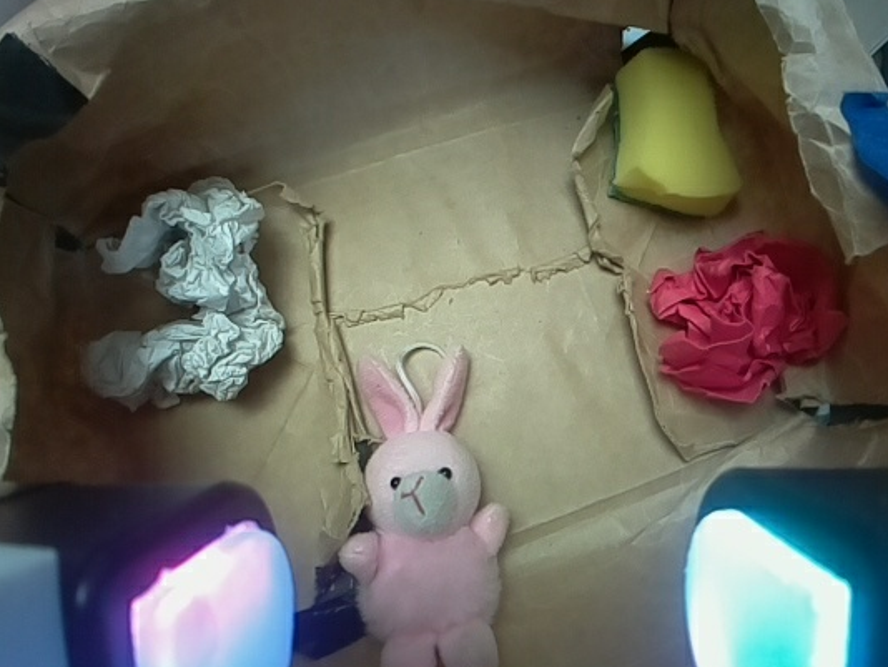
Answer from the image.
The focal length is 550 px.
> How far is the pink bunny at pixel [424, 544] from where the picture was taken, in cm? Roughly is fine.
Roughly 16 centimetres.
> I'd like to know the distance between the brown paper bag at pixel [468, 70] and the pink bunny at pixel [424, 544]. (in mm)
Estimated: 178 millimetres.
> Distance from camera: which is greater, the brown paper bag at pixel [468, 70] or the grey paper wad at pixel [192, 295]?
The brown paper bag, it's more distant.
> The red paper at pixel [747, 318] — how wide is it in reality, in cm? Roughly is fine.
5 centimetres, roughly.
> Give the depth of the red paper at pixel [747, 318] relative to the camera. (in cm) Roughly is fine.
I'd say 17 centimetres.
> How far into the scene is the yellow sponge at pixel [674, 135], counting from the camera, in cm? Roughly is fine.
Close to 19 centimetres.
